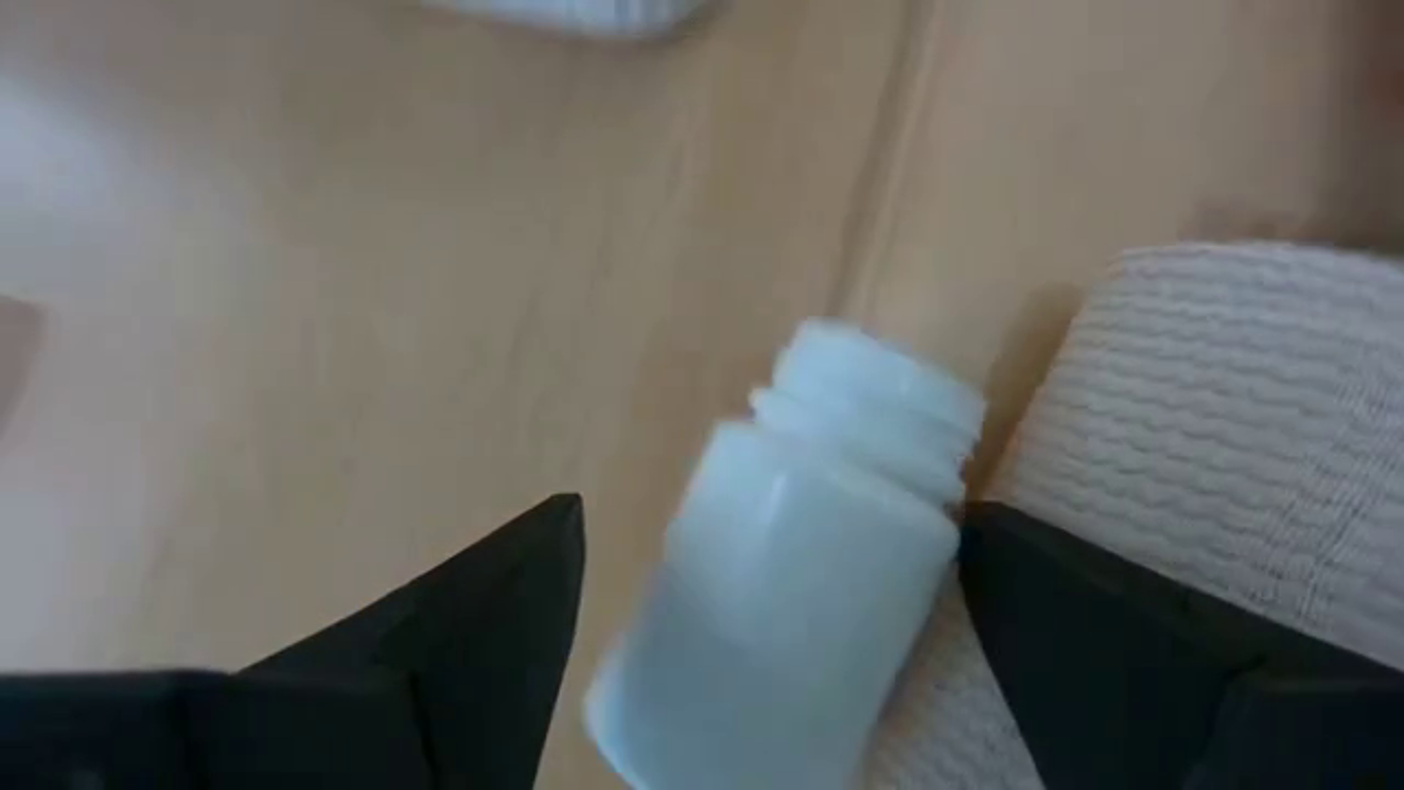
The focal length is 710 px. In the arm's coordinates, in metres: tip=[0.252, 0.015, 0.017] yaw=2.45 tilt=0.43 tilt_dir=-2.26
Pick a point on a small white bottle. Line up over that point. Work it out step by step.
Small white bottle: pixel (784, 582)
Where the gripper would land: (773, 526)
Gap right in the picture: about 0.000 m
Gap up in the picture: about -0.006 m
Picture right, in the arm's axes = (cos(yaw), sin(yaw)) = (cos(2.45), sin(2.45)) = (-0.770, 0.638)
Picture up, in the arm's axes = (-sin(yaw), cos(yaw)) = (-0.638, -0.770)
Move = gap right * picture right + gap up * picture up = 0.000 * (-0.770, 0.638) + (-0.006) * (-0.638, -0.770) = (0.004, 0.005) m
New position = tip + move = (0.252, 0.015) + (0.004, 0.005) = (0.256, 0.020) m
Length of the move = sqrt(0.004^2 + 0.005^2) = 0.006 m
Lined up to begin with (within 0.02 m)? 0.006 < 0.02, so yes
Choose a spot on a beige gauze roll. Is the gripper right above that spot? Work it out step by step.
Beige gauze roll: pixel (1229, 475)
Where the gripper would land: (773, 526)
Gap right in the picture: about 0.055 m
Gap up in the picture: about 0.008 m
Picture right, in the arm's axes = (cos(yaw), sin(yaw)) = (cos(2.45), sin(2.45)) = (-0.770, 0.638)
Picture up, in the arm's axes = (-sin(yaw), cos(yaw)) = (-0.638, -0.770)
Move = gap right * picture right + gap up * picture up = 0.055 * (-0.770, 0.638) + 0.008 * (-0.638, -0.770) = (-0.047, 0.029) m
New position = tip + move = (0.252, 0.015) + (-0.047, 0.029) = (0.205, 0.044) m
Length of the move = sqrt((-0.047)^2 + 0.029^2) = 0.055 m
Lined up (within 0.02 m)? 0.055 >= 0.02, so no
